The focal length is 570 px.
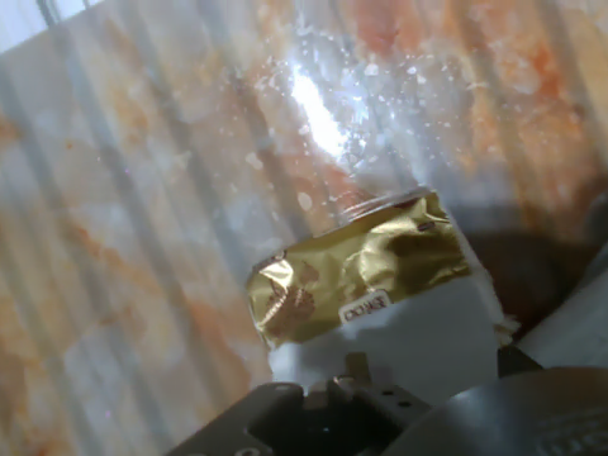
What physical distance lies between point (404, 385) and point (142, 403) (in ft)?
0.599

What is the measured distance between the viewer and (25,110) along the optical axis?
36.2cm

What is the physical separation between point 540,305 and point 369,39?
0.625ft

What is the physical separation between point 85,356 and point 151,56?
192 mm

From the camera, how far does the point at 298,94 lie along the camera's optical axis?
13.56 inches

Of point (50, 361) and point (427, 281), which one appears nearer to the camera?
point (427, 281)

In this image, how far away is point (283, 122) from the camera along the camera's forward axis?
347mm

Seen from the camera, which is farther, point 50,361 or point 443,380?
point 50,361

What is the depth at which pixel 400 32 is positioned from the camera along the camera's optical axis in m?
0.335

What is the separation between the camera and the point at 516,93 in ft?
1.087

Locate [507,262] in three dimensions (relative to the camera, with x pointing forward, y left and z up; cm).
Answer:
(34.2, -12.4, -2.1)

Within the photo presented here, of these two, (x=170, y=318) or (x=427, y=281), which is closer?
(x=427, y=281)

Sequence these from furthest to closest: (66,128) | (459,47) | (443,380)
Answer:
1. (66,128)
2. (459,47)
3. (443,380)

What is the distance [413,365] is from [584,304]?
119 mm

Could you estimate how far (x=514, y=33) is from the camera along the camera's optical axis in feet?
1.076

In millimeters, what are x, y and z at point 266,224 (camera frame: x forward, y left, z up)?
(354, 23, 2)

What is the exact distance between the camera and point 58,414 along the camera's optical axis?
38.0 centimetres

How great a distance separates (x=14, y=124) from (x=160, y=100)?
3.60 inches

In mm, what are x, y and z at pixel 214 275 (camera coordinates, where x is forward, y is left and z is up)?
(361, 56, -30)

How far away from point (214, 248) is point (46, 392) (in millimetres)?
145

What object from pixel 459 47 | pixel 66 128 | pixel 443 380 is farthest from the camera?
pixel 66 128

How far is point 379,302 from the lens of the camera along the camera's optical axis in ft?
0.946

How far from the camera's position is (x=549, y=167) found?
0.334 m
